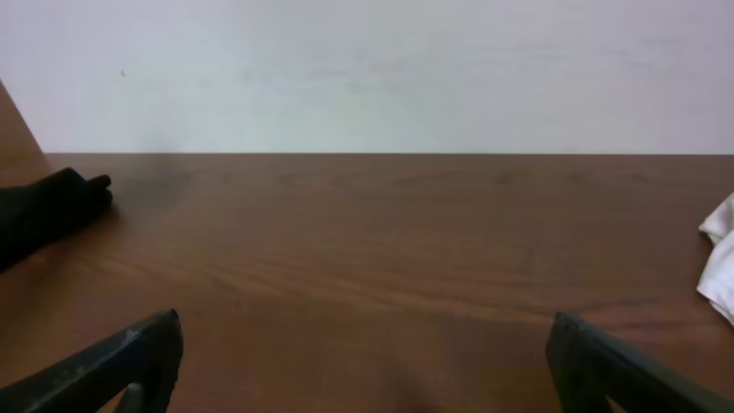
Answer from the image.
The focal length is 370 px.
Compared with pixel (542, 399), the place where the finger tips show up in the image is higher.
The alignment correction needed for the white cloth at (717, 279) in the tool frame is 0.275 metres right and 0.101 metres down.
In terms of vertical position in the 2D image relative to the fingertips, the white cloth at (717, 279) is further up.
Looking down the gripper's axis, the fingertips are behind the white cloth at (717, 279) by 0.168 metres.
